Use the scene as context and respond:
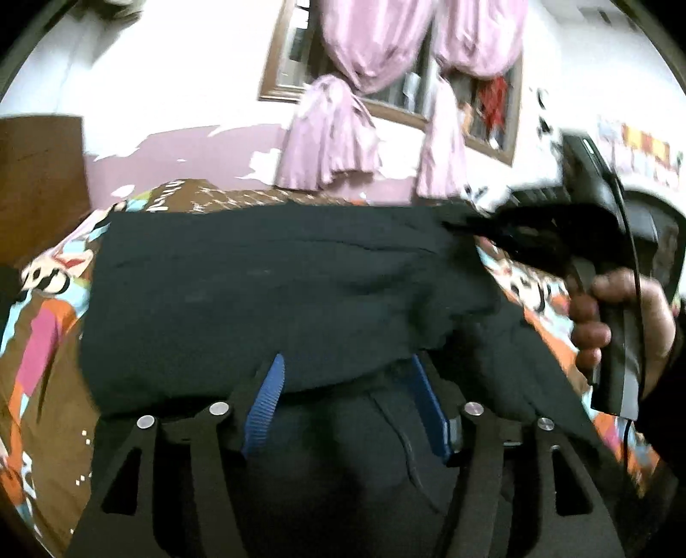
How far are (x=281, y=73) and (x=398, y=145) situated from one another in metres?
0.712

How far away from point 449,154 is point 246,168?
42.68 inches

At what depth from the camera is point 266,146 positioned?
3.356 feet

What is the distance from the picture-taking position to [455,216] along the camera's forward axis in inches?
8.14

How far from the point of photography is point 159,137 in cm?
79.5

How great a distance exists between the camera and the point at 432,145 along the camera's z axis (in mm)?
1223

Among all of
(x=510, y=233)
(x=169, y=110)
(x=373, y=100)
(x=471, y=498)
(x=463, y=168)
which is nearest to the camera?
(x=471, y=498)

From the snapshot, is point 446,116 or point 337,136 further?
point 446,116

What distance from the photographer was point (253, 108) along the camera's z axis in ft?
2.983

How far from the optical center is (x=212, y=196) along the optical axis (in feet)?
2.406

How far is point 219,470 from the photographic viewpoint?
48mm

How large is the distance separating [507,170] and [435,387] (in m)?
2.106

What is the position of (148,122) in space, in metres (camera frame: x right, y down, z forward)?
(-0.871, -0.738, 0.732)

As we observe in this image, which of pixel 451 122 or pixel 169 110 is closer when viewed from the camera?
pixel 169 110

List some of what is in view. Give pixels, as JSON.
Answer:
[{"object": "large black fabric garment", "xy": [274, 292]}]

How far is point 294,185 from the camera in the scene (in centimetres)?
110.4

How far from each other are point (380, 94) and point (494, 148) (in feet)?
3.001

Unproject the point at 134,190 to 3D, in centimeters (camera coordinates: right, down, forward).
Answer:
(-97.5, -45.9, 85.7)
